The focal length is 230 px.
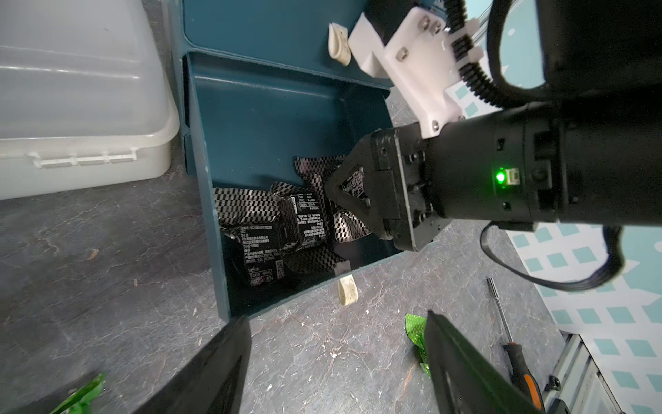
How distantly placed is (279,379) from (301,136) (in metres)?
0.225

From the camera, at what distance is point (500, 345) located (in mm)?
393

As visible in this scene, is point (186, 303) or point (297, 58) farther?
point (186, 303)

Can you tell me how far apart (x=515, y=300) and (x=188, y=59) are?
623 millimetres

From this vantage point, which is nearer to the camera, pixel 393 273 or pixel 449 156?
pixel 449 156

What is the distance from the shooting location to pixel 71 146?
0.157m

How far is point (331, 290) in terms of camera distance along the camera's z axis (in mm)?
285

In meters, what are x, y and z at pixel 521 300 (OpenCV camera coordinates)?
(0.391, 0.194, 0.480)

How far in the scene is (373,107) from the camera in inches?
10.23

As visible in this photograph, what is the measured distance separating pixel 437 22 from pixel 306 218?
0.149 m

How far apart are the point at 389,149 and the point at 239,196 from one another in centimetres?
12.0

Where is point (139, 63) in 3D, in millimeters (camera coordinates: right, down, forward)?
(-123, -82, 146)

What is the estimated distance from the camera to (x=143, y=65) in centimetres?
14.8

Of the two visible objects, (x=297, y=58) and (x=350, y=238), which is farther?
(x=350, y=238)

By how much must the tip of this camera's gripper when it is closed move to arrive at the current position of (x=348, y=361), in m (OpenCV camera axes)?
(0.017, 0.120, 0.166)

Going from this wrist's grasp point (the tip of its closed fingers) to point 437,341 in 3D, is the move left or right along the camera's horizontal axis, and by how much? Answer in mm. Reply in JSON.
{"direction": "right", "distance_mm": 38}

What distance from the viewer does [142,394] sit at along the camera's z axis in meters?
0.177

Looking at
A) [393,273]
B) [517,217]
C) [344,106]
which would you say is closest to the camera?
[517,217]

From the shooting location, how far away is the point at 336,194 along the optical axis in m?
0.203

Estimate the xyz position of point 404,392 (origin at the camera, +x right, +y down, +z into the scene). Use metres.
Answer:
(0.086, 0.216, 0.278)

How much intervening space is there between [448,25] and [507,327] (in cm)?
49.2

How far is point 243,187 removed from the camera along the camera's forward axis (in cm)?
19.6

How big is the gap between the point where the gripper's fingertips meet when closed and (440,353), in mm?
40

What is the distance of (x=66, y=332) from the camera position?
171 mm

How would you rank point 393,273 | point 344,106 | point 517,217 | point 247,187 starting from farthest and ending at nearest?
point 393,273, point 344,106, point 247,187, point 517,217

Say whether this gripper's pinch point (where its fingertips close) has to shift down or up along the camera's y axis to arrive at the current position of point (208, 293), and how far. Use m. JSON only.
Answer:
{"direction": "down", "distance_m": 0.033}

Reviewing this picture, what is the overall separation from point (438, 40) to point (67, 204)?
30.9 centimetres
